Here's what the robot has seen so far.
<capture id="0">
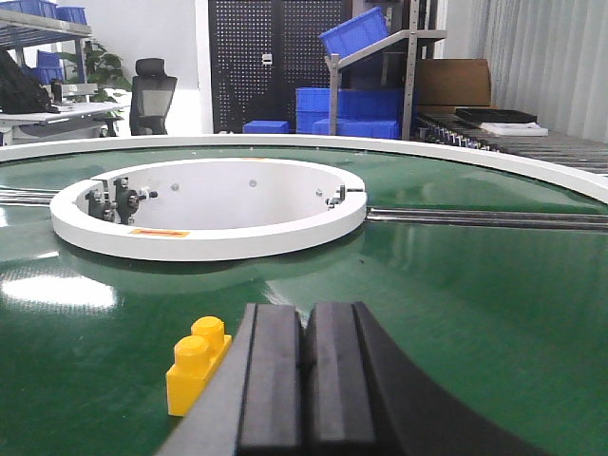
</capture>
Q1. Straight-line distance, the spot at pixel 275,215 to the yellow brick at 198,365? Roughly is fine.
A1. The 3D distance between the spot at pixel 275,215 and the yellow brick at 198,365 comes to 86 cm.

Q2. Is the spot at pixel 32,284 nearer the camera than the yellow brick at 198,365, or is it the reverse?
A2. When the spot at pixel 32,284 and the yellow brick at 198,365 are compared by distance to the camera, the closer is the yellow brick at 198,365.

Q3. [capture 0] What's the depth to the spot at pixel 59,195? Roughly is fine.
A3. Looking through the camera, the spot at pixel 59,195 is about 83 cm away.

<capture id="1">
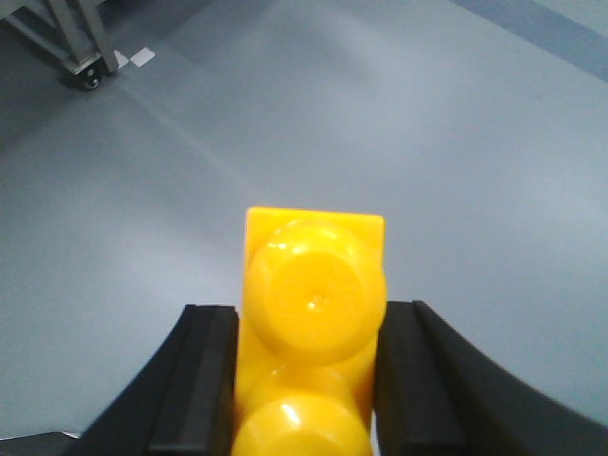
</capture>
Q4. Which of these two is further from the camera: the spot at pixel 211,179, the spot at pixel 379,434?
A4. In terms of distance to the camera, between the spot at pixel 211,179 and the spot at pixel 379,434 the larger belongs to the spot at pixel 211,179.

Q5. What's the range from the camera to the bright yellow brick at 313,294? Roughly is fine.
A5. The bright yellow brick at 313,294 is at a depth of 10 cm.

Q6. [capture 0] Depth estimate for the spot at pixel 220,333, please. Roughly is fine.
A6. The camera is separated from the spot at pixel 220,333 by 39 cm.

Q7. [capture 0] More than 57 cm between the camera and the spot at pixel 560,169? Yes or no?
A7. Yes

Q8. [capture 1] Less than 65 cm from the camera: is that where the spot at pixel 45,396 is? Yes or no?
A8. No

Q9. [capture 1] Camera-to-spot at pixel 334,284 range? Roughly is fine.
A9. The spot at pixel 334,284 lies at roughly 10 cm from the camera.

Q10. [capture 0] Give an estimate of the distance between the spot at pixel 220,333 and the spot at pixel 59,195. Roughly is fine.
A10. The distance separating the spot at pixel 220,333 and the spot at pixel 59,195 is roughly 59 cm.

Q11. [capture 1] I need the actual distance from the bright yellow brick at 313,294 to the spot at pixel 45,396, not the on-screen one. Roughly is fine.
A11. The 3D distance between the bright yellow brick at 313,294 and the spot at pixel 45,396 comes to 111 cm.

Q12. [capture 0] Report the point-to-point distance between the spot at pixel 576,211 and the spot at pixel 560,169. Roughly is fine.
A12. The distance of the spot at pixel 576,211 from the spot at pixel 560,169 is about 27 cm.

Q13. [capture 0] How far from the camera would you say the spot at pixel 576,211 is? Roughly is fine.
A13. Measured from the camera, the spot at pixel 576,211 is 90 cm away.

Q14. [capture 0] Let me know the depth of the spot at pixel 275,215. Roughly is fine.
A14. The camera is separated from the spot at pixel 275,215 by 121 cm.

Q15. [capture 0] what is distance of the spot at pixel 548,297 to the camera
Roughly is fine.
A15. Along the camera's viewing axis, the spot at pixel 548,297 is 56 cm out.

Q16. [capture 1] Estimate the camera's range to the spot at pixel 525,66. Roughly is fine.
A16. The distance between the lens and the spot at pixel 525,66 is 153 cm.

